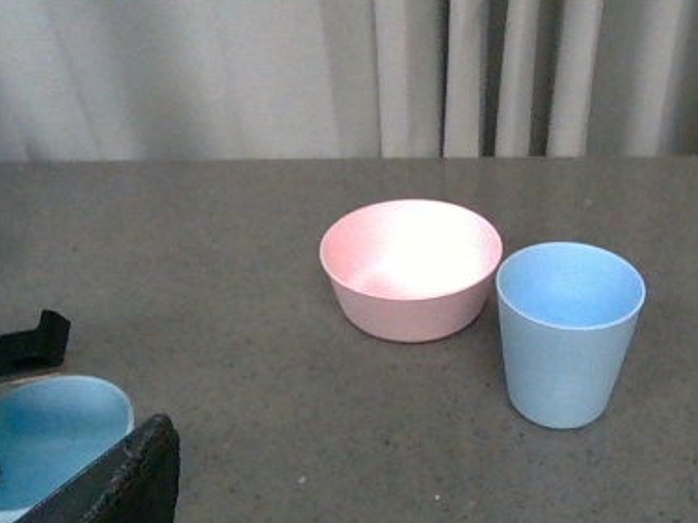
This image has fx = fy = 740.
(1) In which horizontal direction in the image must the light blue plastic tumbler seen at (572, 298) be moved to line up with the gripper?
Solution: Left.
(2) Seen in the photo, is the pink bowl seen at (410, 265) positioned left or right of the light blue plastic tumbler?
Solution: Left.
